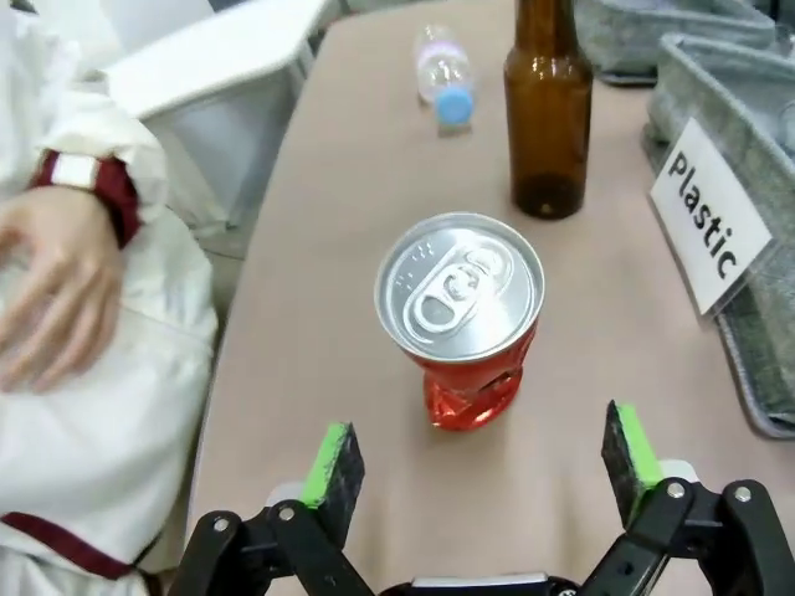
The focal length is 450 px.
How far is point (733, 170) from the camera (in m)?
0.195
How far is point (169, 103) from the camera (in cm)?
67.0
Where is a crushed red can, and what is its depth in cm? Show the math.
Location: (460, 282)
Opposite edges: (402, 348), (543, 277)
Span in pixels = √((543 − 402)² + (348 − 277)²) = 158 px
Actual span ≈ 4.7 cm
Depth = focal length × actual span / span in pixels = 450 × 4.7 / 158 = 13.4 cm
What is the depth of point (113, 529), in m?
0.246
